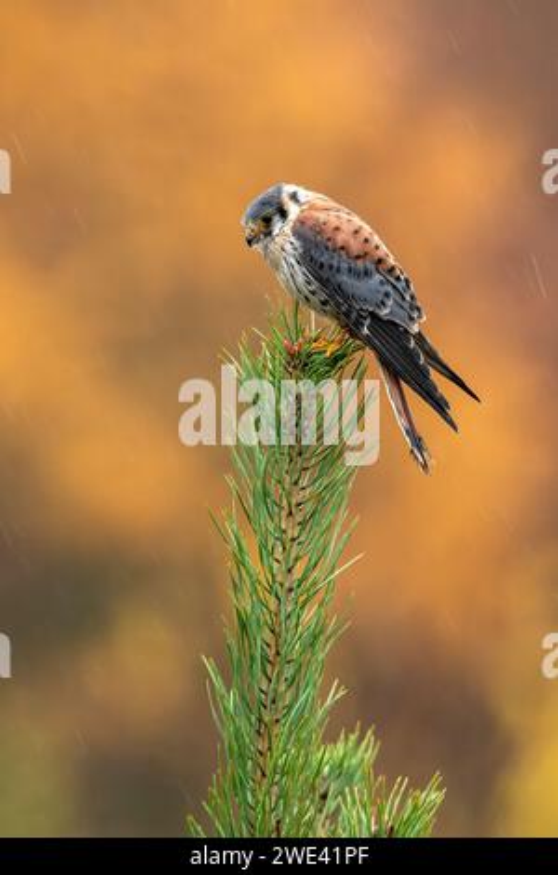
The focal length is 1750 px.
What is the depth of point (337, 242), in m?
1.164
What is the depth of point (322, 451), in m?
0.750
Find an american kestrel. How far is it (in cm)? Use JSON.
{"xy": [354, 291], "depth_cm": 115.0}
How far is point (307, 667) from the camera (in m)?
0.699
